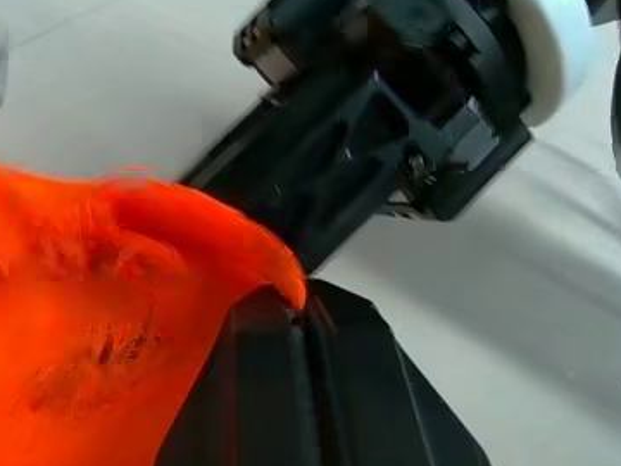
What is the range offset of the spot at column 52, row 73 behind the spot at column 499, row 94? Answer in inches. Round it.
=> 5 inches
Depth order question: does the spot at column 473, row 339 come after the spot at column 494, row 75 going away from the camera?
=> yep
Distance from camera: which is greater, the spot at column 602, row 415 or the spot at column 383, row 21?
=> the spot at column 602, row 415
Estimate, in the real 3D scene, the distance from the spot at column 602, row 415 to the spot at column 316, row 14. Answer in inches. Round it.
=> 7 inches
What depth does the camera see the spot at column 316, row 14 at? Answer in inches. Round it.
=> 5 inches
